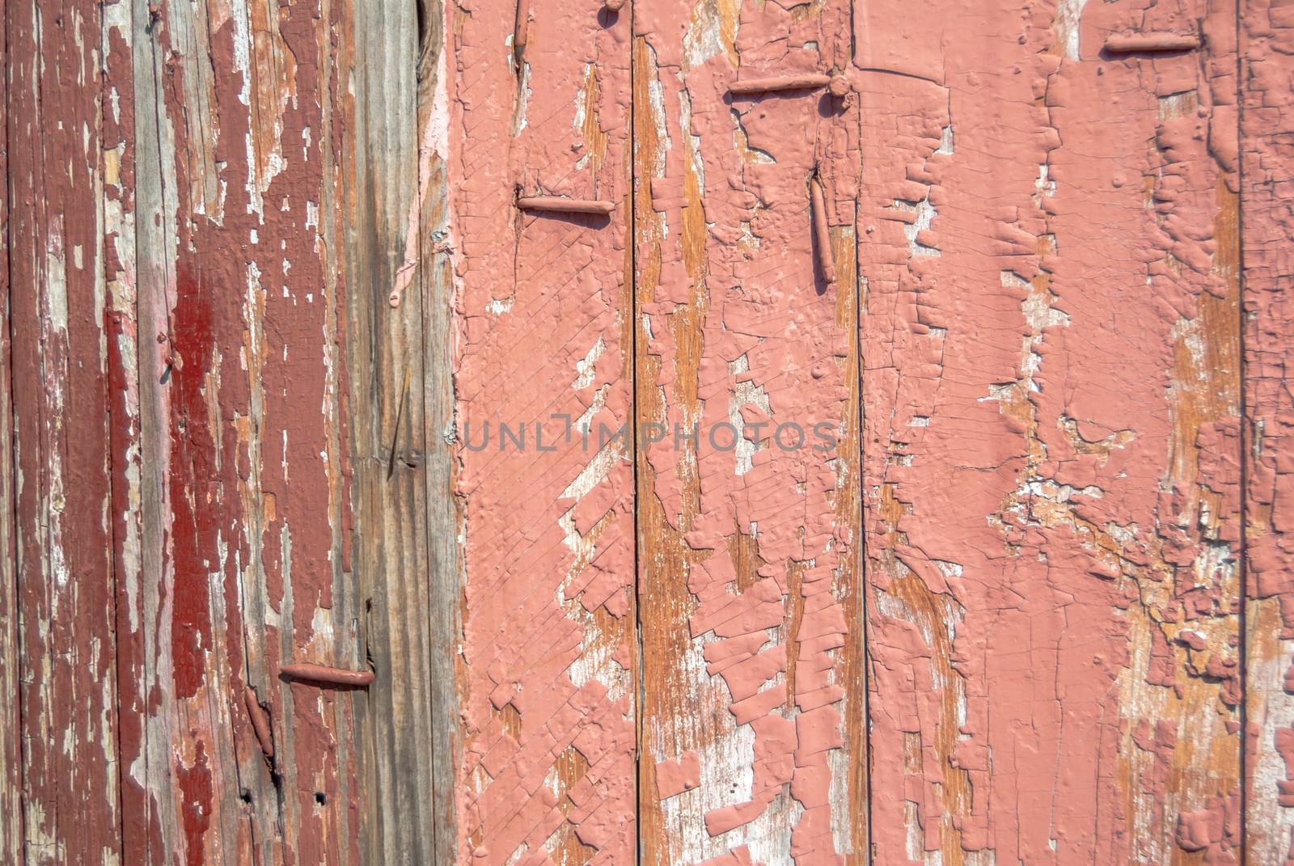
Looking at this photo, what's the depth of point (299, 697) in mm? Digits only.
286
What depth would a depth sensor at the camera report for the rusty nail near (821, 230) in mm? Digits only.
278
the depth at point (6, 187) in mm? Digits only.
299
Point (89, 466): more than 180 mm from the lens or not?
Yes.
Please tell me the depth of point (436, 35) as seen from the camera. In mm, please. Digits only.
277
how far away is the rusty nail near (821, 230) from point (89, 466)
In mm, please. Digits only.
260
